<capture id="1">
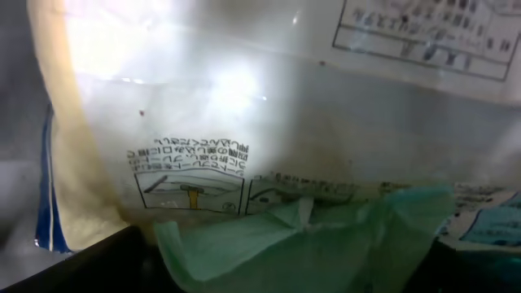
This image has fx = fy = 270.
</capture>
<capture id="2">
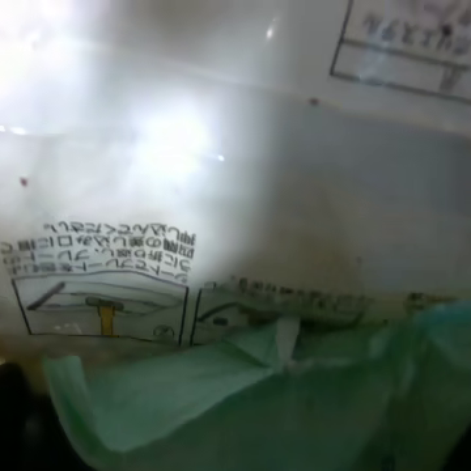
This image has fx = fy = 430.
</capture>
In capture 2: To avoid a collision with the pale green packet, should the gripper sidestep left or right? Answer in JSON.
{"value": "left"}
